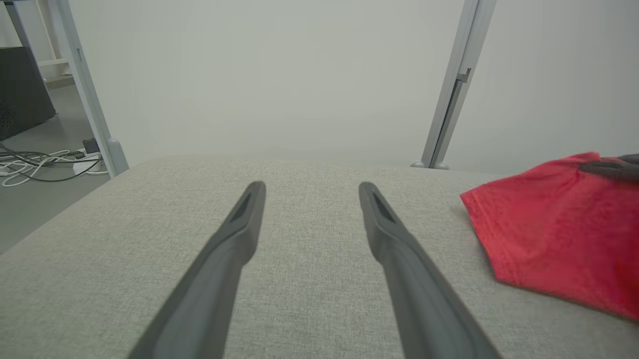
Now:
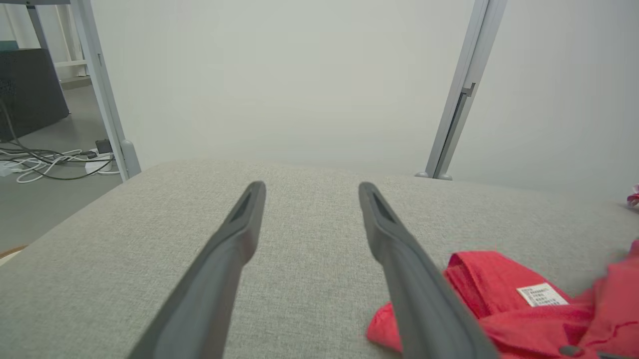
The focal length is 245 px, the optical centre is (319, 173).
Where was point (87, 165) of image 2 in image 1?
[74, 166]
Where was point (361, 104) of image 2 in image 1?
[354, 94]
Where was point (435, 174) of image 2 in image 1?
[431, 164]
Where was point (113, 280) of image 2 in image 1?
[87, 290]
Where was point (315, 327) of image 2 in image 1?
[306, 335]
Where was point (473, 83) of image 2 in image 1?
[468, 68]
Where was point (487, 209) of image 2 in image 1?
hidden
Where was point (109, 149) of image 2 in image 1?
[96, 149]
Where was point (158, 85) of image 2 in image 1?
[141, 80]
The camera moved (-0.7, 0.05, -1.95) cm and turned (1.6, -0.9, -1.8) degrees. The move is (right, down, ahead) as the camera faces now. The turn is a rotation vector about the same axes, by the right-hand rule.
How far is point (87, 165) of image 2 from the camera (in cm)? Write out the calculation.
Match in image 1: (74, 166)
Lens distortion: too large to triangulate
Depth by eye ~ 104.6 cm
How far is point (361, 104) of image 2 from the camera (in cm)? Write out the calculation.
Match in image 1: (354, 94)
Lens distortion: small
With the camera's turn undone = (354, 94) rotated by (-1.6, 0.9, 1.8) degrees = (360, 102)
Disparity in y = 102 - 104 = -2 px, too small to triangulate
Depth by eye ~ 65.2 cm
